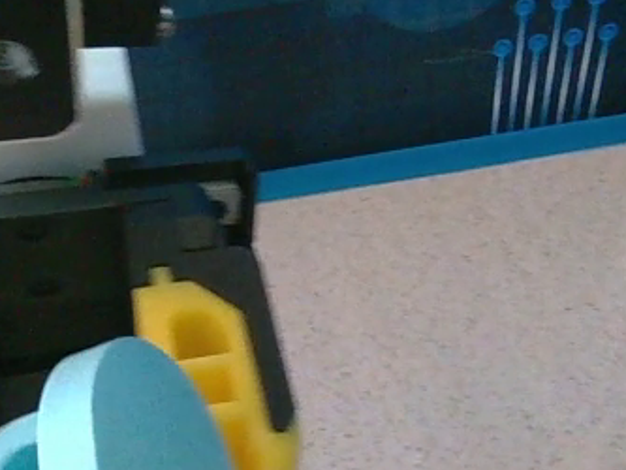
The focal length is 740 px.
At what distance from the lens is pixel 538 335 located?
0.580 m

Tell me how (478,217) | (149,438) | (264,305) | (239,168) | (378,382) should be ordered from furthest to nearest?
(478,217) > (378,382) > (239,168) > (264,305) > (149,438)

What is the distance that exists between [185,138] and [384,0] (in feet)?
0.786

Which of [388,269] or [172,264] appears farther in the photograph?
[388,269]

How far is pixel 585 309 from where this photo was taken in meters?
0.601

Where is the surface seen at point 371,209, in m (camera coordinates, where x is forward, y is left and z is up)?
(0.732, -0.055, 0.023)

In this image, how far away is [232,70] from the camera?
0.755m

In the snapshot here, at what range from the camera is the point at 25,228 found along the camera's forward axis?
14.6cm

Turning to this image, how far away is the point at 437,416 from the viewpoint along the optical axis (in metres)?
0.519

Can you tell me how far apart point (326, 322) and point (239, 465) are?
0.480 m

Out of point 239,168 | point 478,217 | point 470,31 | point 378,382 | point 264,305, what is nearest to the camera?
point 264,305

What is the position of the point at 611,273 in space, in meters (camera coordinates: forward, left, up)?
(0.634, -0.249, -0.034)

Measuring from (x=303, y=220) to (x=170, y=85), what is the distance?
0.631 feet

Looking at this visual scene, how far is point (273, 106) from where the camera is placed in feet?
2.574

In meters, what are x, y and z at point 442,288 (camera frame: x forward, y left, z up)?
(0.630, -0.108, -0.046)

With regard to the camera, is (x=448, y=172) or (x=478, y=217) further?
(x=448, y=172)

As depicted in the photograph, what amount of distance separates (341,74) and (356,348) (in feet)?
1.055

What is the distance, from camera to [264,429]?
0.127 metres

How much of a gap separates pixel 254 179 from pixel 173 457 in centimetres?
9.0

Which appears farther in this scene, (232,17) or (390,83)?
(390,83)

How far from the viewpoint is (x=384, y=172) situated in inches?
31.29

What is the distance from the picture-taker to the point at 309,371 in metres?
0.560

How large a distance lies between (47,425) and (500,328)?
0.539 m
